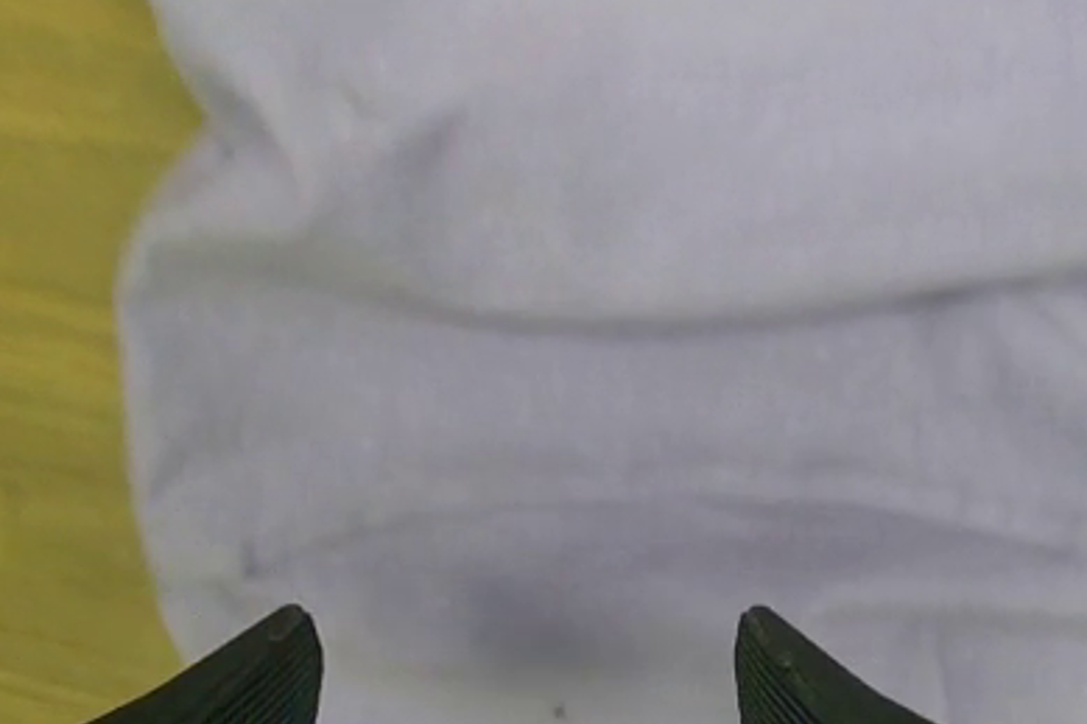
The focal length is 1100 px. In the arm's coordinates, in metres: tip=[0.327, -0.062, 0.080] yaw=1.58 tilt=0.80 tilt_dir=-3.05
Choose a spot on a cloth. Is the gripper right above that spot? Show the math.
Cloth: at (898, 230)
Going straight down, the gripper lands at: (563, 565)
Offset right in the picture ≈ 0.063 m
Offset up in the picture ≈ 0.063 m
Picture right, in the arm's axes = (cos(yaw), sin(yaw)) = (cos(1.58), sin(1.58)) = (-0.009, 1.000)
Picture up, in the arm's axes = (-sin(yaw), cos(yaw)) = (-1.000, -0.009)
Move = offset right · picture right + offset up · picture up = 0.063 · (-0.009, 1.000) + 0.063 · (-1.000, -0.009) = (-0.064, 0.062) m
Target = tip + move = (0.327, -0.062) + (-0.064, 0.062) = (0.263, 0.000) m
Length of the move = √((-0.064)² + 0.062²) = 0.089 m
Lined up (within 0.02 m)? 0.089 ≥ 0.02, so no
